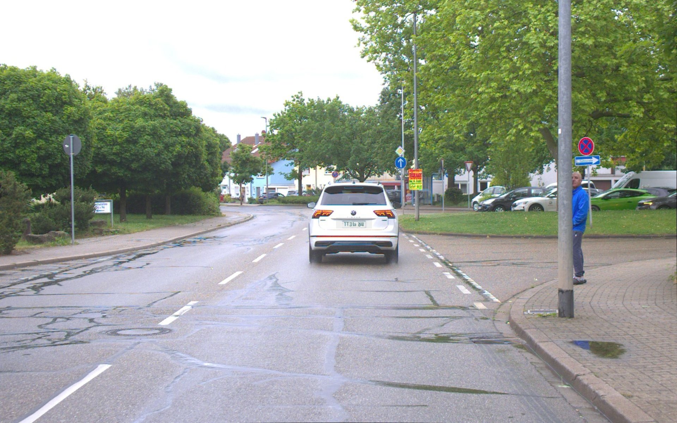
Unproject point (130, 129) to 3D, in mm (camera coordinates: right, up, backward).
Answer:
(-8406, 3152, -49339)

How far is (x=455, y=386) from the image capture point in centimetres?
951

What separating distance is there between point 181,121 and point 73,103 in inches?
327

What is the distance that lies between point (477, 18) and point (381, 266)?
18318 millimetres

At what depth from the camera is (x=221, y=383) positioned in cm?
949

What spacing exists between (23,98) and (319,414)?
116 ft

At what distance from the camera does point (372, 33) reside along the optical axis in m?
53.5

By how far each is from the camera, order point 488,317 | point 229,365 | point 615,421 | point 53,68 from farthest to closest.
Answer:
point 53,68 → point 488,317 → point 229,365 → point 615,421

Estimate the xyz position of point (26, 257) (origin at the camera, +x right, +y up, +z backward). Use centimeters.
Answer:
(-701, -112, -2736)

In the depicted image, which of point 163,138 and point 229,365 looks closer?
point 229,365

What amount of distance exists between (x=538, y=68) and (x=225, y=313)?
26.1 metres

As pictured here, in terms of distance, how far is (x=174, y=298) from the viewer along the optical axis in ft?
54.8

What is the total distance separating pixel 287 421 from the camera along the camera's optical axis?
7986 millimetres

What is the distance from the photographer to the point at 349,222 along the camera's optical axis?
76.1 feet

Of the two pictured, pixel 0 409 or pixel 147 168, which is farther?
pixel 147 168

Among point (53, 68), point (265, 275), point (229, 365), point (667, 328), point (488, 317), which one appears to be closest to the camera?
point (229, 365)

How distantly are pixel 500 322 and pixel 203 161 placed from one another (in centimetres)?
3941

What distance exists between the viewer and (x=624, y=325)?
12.6 m

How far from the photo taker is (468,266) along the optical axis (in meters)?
23.3

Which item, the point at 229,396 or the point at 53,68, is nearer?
the point at 229,396

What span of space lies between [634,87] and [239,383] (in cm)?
3435

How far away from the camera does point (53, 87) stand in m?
42.3

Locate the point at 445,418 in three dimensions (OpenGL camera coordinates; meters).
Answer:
(0.72, -1.40, -8.03)
